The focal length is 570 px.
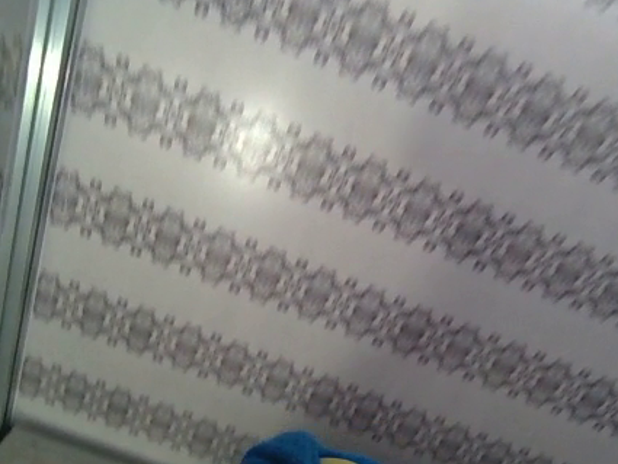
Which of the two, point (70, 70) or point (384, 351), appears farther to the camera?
point (384, 351)

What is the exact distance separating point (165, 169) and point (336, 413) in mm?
365

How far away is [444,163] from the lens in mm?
582

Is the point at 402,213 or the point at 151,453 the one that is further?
the point at 151,453

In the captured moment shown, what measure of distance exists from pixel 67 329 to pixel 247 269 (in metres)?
0.248

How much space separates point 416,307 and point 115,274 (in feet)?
1.144

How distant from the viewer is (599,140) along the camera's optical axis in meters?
0.561

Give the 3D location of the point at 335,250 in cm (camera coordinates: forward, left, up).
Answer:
(62.8, -2.9, -2.1)

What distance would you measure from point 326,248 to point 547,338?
0.902 feet

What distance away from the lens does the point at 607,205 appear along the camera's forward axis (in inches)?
23.00

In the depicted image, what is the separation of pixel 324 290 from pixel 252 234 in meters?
0.103

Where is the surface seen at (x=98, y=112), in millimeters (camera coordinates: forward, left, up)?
(590, 214, 121)

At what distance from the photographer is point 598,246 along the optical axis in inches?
23.66

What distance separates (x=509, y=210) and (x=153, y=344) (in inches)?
17.35

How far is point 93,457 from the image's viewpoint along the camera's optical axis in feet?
2.425

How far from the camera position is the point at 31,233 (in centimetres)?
61.4

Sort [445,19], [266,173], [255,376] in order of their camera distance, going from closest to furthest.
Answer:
[445,19], [266,173], [255,376]

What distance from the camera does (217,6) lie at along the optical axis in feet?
1.781

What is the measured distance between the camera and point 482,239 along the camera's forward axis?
0.609 m

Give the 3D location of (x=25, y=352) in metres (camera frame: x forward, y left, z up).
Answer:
(0.715, 0.362, -0.154)

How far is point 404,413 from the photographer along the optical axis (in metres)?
0.703

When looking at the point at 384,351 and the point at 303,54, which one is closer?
the point at 303,54

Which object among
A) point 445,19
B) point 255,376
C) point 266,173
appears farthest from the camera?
point 255,376
